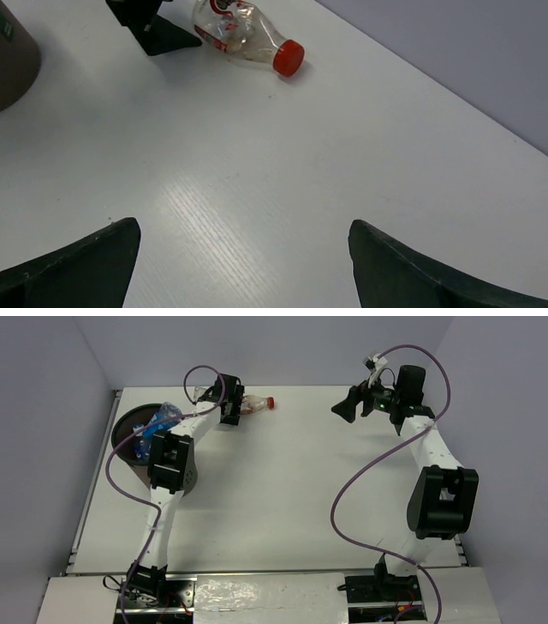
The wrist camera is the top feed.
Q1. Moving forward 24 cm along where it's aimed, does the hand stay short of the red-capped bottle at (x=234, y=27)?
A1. yep

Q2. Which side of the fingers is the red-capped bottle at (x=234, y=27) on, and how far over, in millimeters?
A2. Estimate: 23 mm left.

